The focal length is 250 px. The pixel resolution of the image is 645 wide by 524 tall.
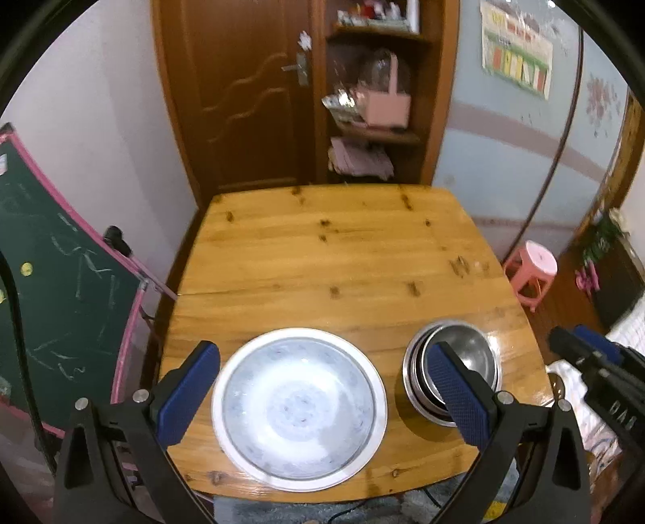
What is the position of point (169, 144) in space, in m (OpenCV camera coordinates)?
(-0.894, -0.757, 1.116)

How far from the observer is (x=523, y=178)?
83.4cm

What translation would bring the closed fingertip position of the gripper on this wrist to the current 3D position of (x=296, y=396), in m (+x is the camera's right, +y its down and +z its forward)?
(-0.032, 0.125, 0.162)

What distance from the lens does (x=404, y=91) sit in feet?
2.389

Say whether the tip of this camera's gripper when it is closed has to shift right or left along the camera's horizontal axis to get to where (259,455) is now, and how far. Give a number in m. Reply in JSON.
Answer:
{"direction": "left", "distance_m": 0.075}

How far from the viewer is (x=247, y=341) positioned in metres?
0.358

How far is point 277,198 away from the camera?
0.594 meters

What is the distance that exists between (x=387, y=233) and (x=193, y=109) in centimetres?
136.1

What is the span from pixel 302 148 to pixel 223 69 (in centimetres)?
70.2

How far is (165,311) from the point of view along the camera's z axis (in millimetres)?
1112

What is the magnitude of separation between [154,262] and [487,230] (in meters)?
1.764

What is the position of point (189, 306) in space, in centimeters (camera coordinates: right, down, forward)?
(-23.7, 6.0, 39.8)

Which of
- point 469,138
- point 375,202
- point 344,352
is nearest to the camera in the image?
point 344,352

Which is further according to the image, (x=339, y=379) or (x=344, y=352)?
(x=344, y=352)

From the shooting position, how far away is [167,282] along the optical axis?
1184 millimetres

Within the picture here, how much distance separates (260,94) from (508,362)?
1511 mm

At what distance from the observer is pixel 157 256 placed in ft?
3.617

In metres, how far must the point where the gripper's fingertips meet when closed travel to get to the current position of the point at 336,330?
0.245

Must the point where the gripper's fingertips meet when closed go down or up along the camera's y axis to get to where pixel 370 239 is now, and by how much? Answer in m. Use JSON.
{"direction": "up", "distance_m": 0.102}

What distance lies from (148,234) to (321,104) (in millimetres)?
1148

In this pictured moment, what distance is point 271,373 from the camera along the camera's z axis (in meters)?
0.309

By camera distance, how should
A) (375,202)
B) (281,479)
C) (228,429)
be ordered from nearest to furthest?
(281,479)
(228,429)
(375,202)

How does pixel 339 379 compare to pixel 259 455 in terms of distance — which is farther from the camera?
pixel 339 379

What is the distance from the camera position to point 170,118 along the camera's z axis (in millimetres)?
1055

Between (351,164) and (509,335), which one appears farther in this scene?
(351,164)

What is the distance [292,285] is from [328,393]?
0.638 ft

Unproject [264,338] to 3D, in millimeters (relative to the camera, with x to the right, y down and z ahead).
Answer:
(-81, 93, 340)
